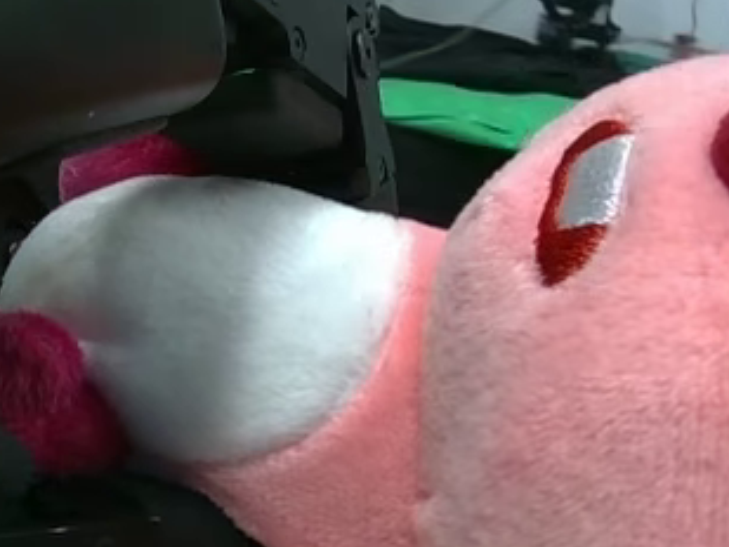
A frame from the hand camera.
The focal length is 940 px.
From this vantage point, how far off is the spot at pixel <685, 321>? About 8.3 cm.
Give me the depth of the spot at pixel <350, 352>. The depth is 10.4 cm.
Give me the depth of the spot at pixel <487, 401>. Somewhere near 9.3 cm.
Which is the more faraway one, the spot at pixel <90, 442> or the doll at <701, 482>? That's the spot at pixel <90, 442>.
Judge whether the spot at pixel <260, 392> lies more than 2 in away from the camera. Yep
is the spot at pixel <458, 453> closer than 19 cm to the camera Yep
